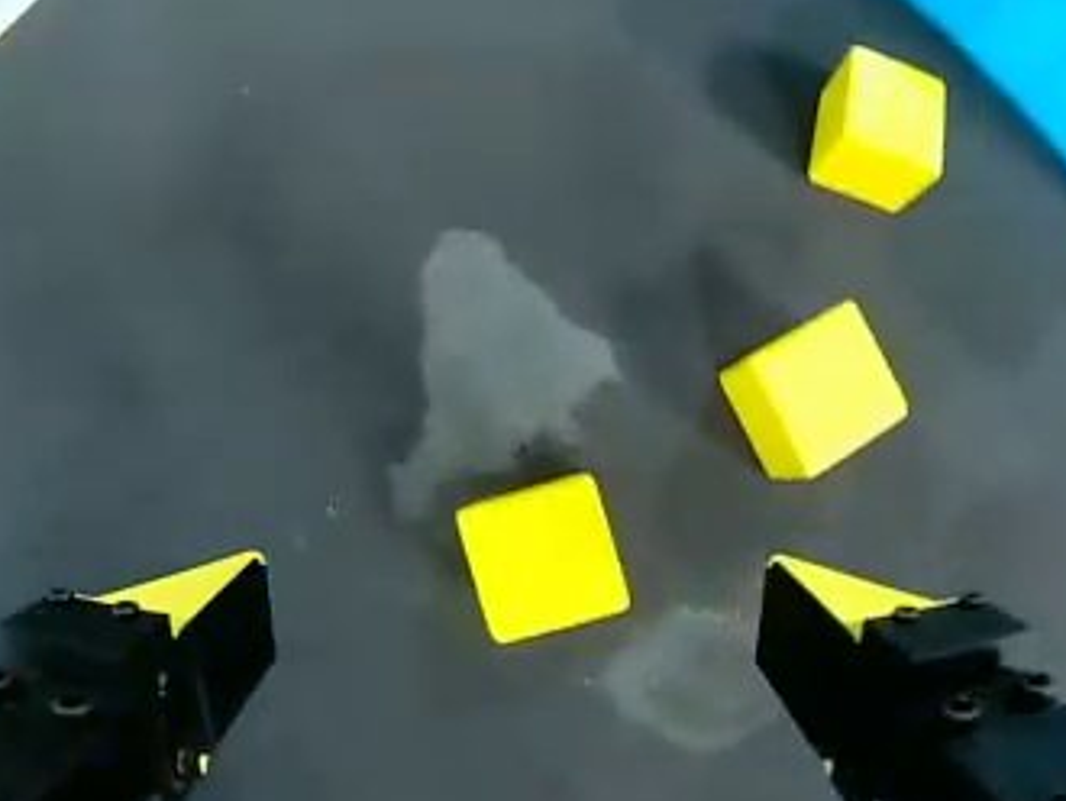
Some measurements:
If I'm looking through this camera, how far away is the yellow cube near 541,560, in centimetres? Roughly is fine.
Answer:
roughly 14 cm
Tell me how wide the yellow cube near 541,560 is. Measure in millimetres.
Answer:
roughly 30 mm
